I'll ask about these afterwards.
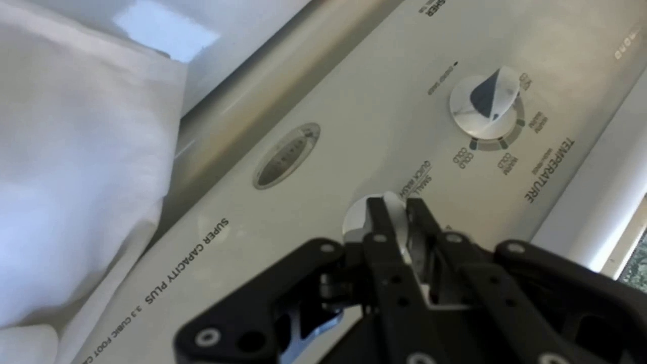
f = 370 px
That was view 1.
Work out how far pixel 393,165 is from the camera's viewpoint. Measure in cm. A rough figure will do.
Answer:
20 centimeters
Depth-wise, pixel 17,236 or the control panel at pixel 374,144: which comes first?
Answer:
Pixel 17,236
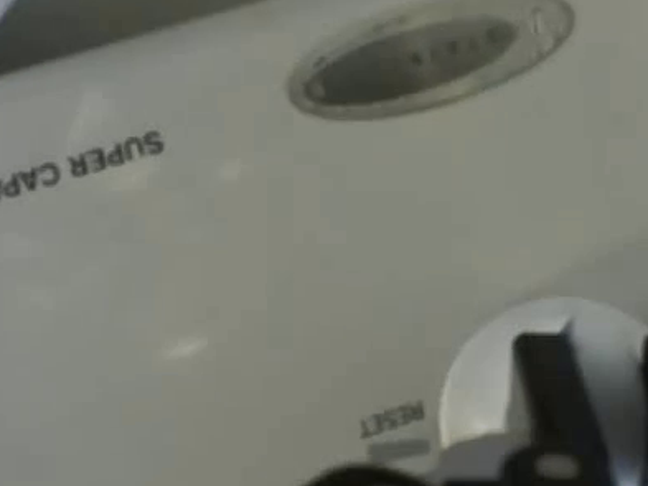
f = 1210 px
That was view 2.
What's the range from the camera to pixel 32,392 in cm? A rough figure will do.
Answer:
19 centimeters
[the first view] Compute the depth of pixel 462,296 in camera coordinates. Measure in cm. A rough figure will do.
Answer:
10 centimeters
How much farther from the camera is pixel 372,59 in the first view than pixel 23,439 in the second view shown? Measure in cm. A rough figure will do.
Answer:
4 centimeters
